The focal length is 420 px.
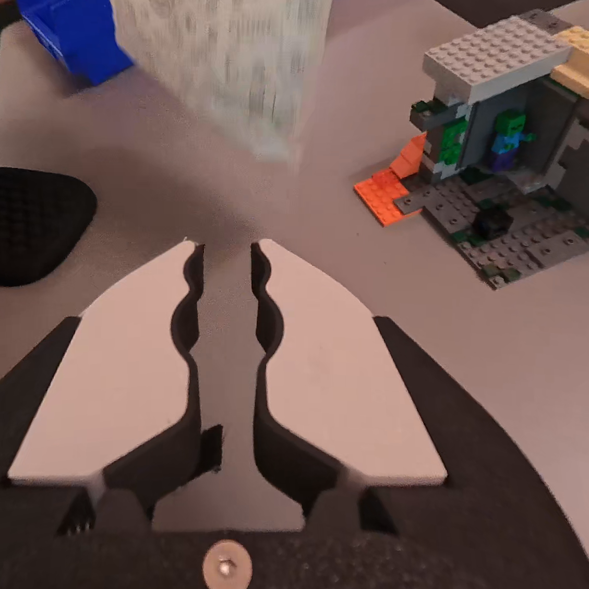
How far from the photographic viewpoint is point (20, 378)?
73 mm

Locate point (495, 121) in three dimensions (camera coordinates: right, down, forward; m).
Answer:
(0.135, -0.122, 0.315)

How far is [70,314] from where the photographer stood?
31.6 cm

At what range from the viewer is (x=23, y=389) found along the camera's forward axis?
0.232 ft

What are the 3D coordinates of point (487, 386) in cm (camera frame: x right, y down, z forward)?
(10.6, 5.2, 26.6)

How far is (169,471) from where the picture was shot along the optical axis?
2.77 inches

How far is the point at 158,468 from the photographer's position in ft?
0.22

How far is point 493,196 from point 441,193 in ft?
0.11

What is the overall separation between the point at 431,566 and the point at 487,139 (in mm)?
334

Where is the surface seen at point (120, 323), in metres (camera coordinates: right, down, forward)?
(-0.039, 0.006, 0.088)

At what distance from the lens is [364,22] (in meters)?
0.49

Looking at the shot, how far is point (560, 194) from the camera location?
327mm

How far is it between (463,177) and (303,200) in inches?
4.79

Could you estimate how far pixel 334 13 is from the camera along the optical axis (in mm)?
515

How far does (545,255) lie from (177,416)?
0.29 m

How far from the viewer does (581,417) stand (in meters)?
0.26
